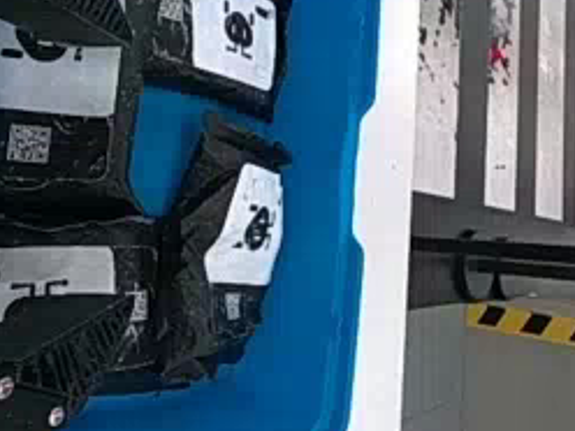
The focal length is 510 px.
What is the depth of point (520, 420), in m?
2.009
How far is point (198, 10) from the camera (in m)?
0.264
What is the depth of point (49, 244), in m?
0.212
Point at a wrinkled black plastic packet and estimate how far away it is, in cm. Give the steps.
Location: (223, 228)
Endpoints: (185, 381), (249, 132)
Size in pixels = √((249 − 185)² + (381 − 132)²) = 257 px
True size ≈ 13.3 cm
Depth = focal length × true size ÷ size in pixels = 510 × 13.3 ÷ 257 = 26.4 cm
